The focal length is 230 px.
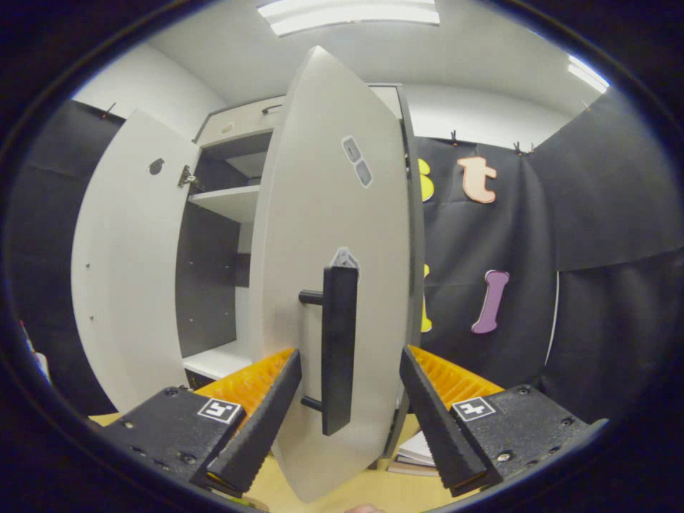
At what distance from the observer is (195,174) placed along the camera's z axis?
451 millimetres

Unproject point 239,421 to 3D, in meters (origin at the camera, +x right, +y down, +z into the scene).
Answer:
(-0.040, 0.072, 0.060)

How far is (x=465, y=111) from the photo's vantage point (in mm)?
1011

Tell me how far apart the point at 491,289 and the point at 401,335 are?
27.12 inches

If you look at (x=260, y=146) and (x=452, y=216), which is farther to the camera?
(x=452, y=216)

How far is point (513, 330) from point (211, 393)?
3.459ft

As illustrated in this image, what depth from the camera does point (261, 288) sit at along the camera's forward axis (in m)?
0.13

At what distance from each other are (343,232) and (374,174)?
116 mm

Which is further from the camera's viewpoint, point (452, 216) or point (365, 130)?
point (452, 216)

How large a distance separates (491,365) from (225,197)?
45.85 inches

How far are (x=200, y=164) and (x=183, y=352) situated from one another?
0.54 meters

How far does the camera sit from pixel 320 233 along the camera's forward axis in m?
0.18

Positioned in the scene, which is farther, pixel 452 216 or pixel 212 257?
pixel 452 216

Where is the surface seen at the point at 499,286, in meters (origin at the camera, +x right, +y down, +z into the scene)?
(0.641, 0.132, 0.761)

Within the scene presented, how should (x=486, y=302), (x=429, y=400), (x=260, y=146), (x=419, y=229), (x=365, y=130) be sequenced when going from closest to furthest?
1. (x=429, y=400)
2. (x=365, y=130)
3. (x=419, y=229)
4. (x=260, y=146)
5. (x=486, y=302)

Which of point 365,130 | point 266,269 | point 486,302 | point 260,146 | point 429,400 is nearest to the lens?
point 429,400

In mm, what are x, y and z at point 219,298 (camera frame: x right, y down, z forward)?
(-370, 140, 605)

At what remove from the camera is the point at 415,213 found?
34.8cm

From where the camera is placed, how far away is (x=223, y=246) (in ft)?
2.06

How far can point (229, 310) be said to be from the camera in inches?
25.83

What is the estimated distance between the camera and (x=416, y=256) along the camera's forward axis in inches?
13.25

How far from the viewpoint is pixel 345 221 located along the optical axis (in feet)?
0.68

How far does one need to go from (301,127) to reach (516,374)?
1212mm
